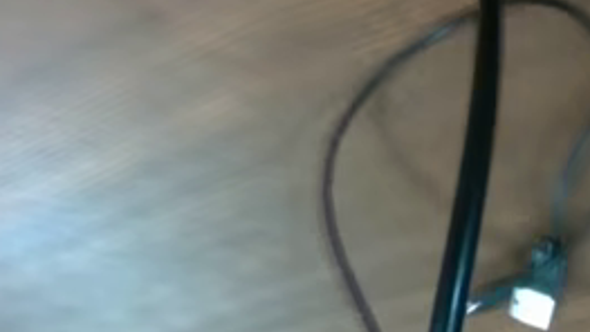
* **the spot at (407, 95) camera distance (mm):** 285
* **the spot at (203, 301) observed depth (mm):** 315
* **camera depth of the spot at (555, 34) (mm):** 267
